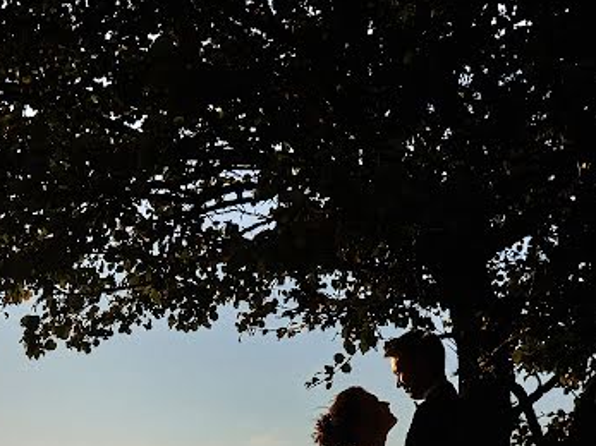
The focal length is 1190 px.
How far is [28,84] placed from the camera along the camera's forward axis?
10079mm

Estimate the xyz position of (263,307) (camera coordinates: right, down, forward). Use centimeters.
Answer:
(-35, 86, 1200)

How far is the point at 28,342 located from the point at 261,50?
3.89 m

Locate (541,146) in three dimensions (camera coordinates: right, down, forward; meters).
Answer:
(1.97, -0.61, 9.94)

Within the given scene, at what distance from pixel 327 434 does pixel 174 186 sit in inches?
101

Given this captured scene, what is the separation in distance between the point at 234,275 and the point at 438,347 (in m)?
1.77

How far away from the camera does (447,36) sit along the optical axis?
32.6ft

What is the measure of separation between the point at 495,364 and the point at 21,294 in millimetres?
4761

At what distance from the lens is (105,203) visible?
981 centimetres

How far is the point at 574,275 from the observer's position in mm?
9433

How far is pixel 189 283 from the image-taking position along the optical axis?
10.5m

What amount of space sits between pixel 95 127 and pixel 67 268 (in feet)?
3.92

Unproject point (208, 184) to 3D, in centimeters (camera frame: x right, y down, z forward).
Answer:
(-79, -34, 1045)

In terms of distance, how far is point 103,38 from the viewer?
32.6 feet

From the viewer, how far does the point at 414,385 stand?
957 cm

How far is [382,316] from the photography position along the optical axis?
1052 cm

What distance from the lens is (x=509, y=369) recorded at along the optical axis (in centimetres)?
994

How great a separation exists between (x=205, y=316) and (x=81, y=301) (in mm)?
1238
